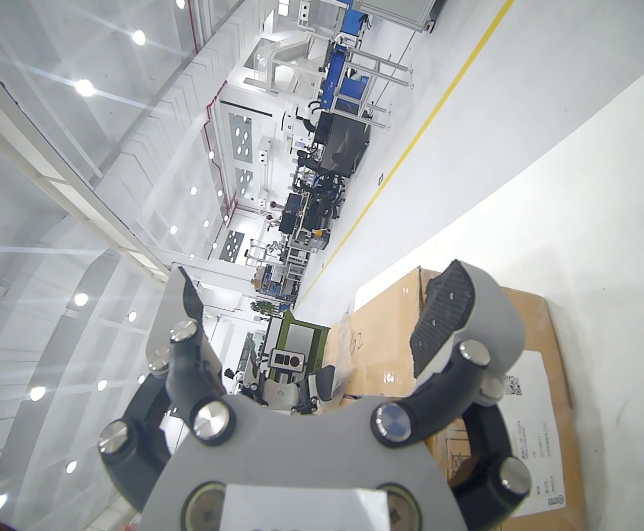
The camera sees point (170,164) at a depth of 4768 mm.
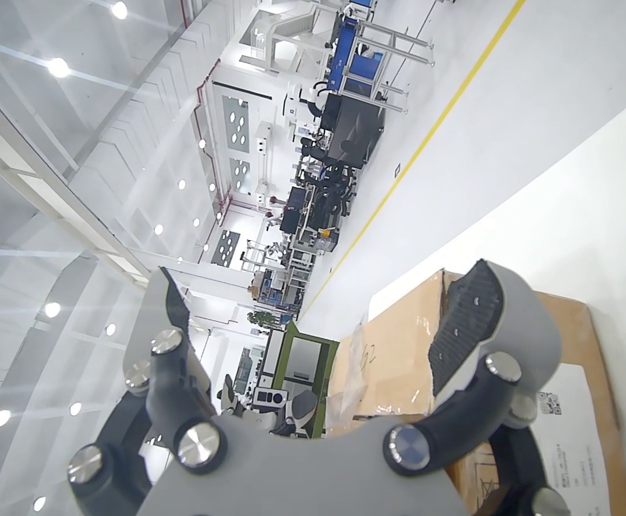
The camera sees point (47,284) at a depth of 4031 mm.
